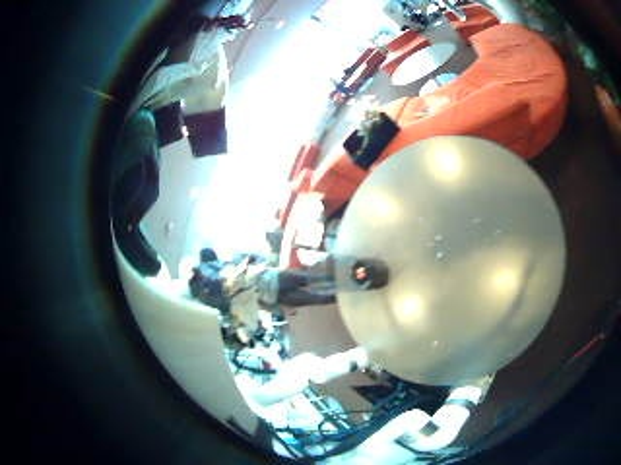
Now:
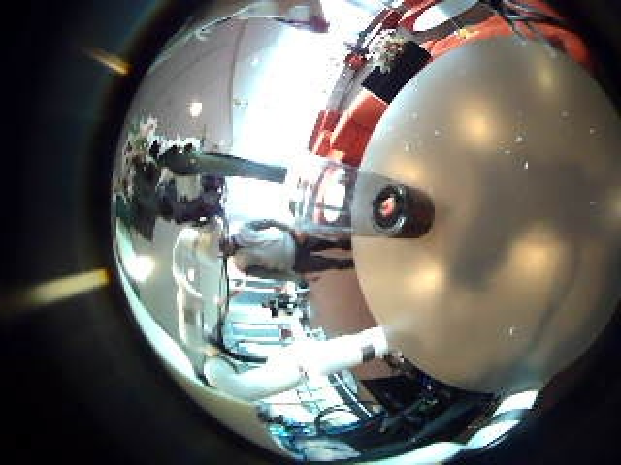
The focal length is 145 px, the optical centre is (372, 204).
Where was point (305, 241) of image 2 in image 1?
[288, 278]
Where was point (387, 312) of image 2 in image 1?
[363, 337]
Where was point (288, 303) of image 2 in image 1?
[264, 335]
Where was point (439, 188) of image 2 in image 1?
[392, 260]
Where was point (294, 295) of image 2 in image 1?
[270, 328]
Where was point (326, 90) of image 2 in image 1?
[310, 124]
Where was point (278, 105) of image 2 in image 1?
[262, 135]
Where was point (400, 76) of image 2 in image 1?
[375, 148]
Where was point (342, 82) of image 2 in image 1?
[324, 116]
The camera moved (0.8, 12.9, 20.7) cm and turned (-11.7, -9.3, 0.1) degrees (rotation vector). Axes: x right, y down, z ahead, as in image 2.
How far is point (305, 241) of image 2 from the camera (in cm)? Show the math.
Match in image 1: (288, 278)
Lens distortion: too large to triangulate
Depth ≈ 130.9 cm
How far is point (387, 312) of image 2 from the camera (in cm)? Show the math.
Match in image 1: (363, 337)
Lens distortion: too large to triangulate
Depth ≈ 35.1 cm
